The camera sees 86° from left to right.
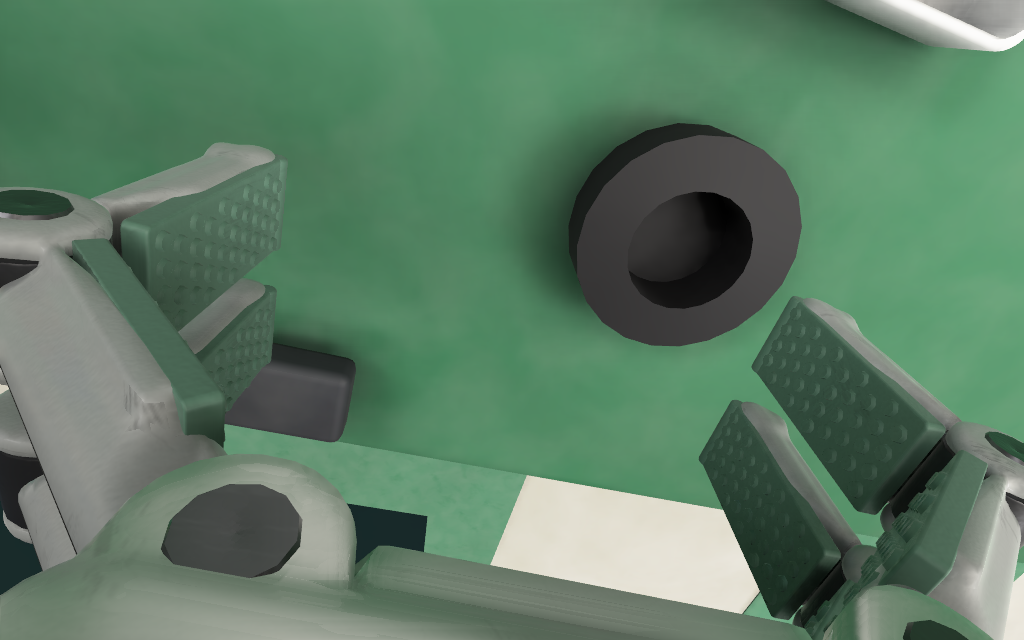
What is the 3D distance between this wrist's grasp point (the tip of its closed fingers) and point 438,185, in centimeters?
11.9

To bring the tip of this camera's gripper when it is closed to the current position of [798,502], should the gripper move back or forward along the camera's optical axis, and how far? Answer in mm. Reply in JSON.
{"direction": "back", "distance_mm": 21}

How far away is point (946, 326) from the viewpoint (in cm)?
27.6

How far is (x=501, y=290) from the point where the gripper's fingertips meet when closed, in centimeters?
12.6

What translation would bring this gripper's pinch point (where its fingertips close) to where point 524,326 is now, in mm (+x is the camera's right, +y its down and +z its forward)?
(4, 1, 134)

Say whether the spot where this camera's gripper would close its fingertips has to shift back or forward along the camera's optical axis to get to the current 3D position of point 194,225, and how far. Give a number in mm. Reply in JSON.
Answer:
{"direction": "back", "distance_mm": 48}

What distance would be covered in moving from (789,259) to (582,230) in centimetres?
8.7

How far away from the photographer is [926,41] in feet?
0.659

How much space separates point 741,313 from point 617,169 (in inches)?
3.32

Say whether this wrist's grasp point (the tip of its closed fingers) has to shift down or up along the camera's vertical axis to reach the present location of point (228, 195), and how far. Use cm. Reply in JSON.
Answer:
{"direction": "up", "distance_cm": 2.2}

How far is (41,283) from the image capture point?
60mm

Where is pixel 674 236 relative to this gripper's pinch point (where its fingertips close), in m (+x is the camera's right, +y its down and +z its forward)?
(0.069, -0.039, 0.113)

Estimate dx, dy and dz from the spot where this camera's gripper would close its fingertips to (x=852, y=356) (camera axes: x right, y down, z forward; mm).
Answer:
(61, 5, -26)

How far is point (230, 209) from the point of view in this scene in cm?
9.1

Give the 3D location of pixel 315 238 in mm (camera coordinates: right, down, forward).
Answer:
(-85, -35, 237)

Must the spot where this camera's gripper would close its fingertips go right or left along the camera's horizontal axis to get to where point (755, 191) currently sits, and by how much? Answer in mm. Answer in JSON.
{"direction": "right", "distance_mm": 90}

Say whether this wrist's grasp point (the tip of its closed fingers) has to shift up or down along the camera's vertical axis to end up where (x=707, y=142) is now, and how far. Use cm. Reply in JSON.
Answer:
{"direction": "up", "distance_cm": 6.6}

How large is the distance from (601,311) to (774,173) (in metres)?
0.083

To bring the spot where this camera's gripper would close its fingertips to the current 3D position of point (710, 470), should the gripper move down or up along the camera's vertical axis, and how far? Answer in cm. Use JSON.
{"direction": "down", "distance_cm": 3.6}

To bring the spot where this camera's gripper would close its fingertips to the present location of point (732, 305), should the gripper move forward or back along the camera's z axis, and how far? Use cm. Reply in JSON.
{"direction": "forward", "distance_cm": 10.2}
